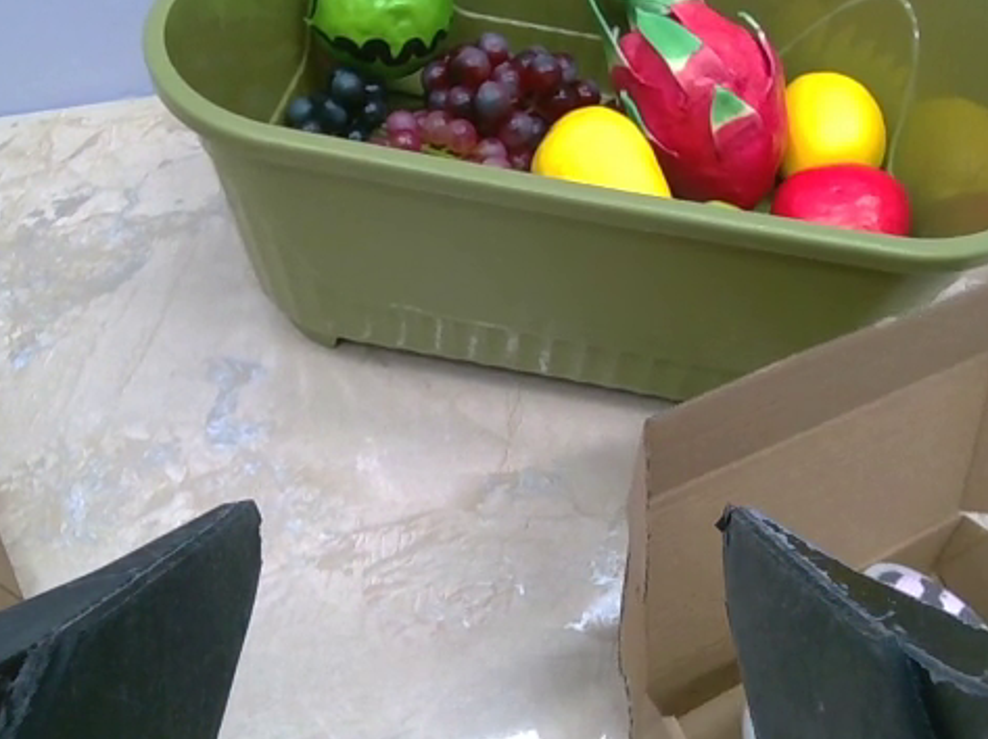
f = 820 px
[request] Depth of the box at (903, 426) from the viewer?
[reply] 31 cm
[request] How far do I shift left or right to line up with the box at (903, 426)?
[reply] Right: 15 cm
